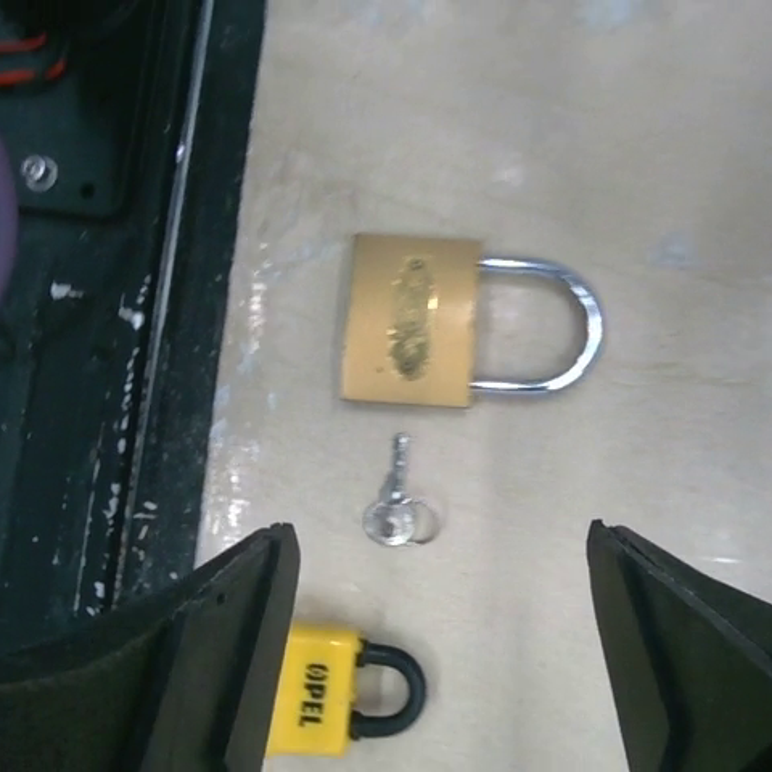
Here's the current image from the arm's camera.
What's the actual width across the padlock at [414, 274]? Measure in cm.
6.3 centimeters
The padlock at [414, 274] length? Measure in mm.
102 millimeters
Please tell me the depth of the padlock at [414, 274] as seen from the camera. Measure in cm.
27.0 centimeters
